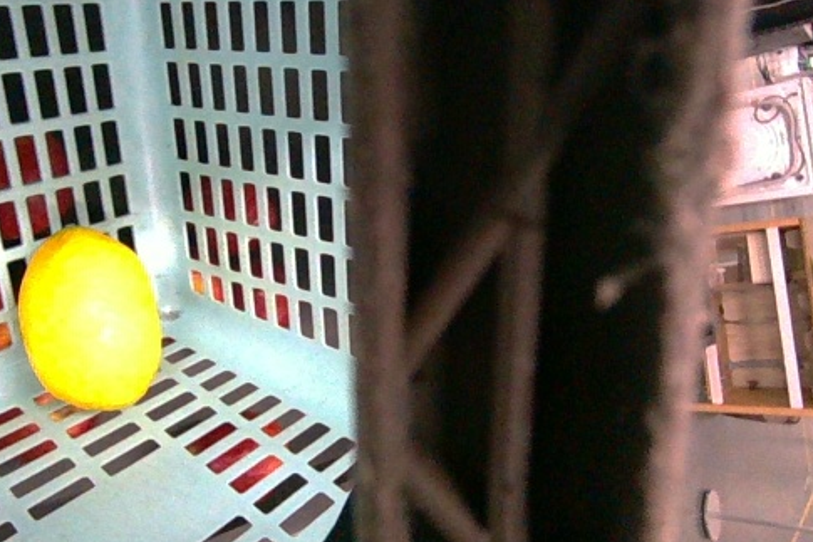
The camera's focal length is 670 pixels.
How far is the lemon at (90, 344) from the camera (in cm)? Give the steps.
Actual size: about 8.0 cm
Edge pixels: (87, 226), (93, 409)
Size in the image = sqrt((93 - 87)^2 + (409 - 226)^2) = 183 px
Depth = focal length * actual size / size in the image = 670 * 8.0 / 183 = 29.3 cm
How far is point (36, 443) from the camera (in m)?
0.282
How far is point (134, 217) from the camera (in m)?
0.336
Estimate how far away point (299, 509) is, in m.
0.252
